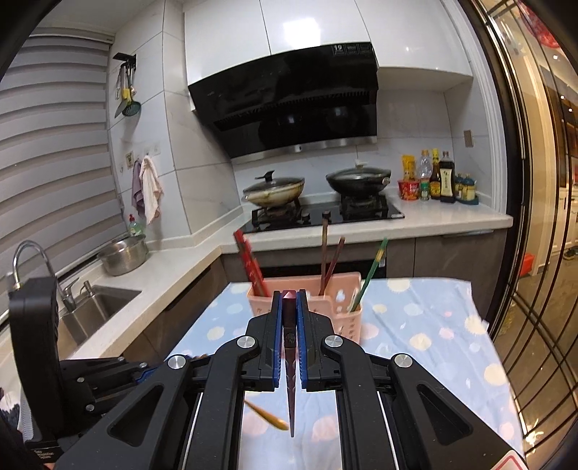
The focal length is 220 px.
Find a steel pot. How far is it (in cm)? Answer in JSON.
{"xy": [275, 191], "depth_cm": 100.6}
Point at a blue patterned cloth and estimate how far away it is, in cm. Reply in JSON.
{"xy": [430, 320], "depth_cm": 39.2}
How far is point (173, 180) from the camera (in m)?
0.86
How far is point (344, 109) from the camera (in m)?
0.99
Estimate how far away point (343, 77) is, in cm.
76.1
